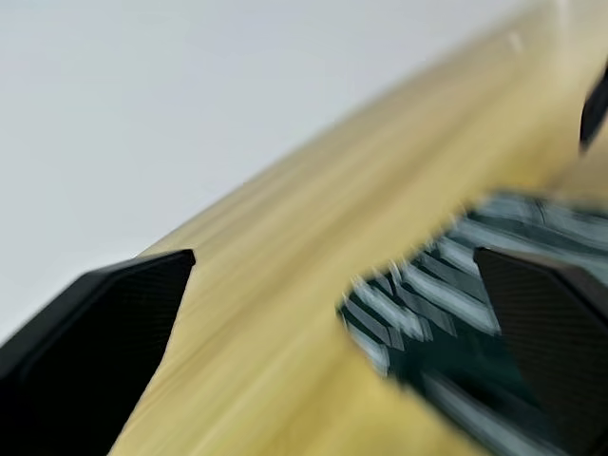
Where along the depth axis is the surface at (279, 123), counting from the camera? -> About 65.2 centimetres
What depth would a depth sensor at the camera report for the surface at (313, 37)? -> About 62.9 centimetres
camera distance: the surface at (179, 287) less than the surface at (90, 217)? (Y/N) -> Y
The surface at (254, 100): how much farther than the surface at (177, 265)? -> About 52.4 centimetres
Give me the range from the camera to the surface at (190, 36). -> About 51.9 centimetres
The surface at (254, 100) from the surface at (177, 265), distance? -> About 61.6 centimetres
